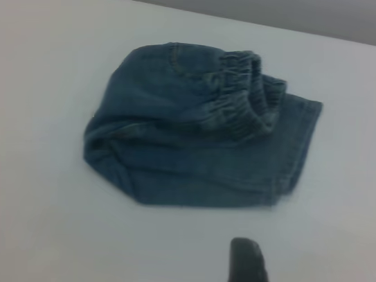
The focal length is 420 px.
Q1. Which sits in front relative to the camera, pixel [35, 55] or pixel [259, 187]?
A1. pixel [259, 187]

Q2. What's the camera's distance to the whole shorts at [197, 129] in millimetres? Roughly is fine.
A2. 531

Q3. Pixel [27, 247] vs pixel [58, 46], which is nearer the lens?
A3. pixel [27, 247]

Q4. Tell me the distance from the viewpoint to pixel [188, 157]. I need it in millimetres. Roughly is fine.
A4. 529

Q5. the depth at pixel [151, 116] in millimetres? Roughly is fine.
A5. 533

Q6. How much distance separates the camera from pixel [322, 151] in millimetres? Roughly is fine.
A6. 572

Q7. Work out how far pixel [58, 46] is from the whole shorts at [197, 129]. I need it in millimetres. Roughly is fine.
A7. 323

